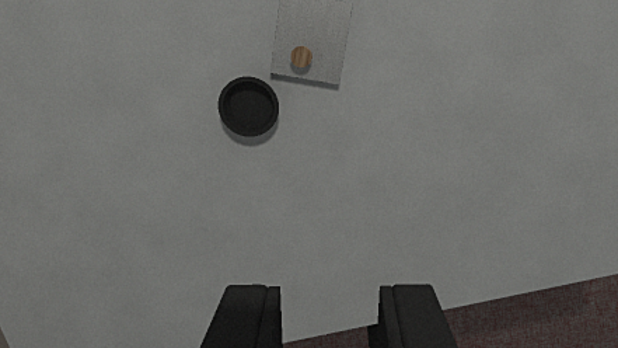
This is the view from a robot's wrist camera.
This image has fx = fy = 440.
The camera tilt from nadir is 18 degrees.
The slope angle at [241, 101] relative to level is 0 degrees.
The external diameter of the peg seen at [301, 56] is 2 cm.
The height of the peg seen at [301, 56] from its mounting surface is 1 cm.
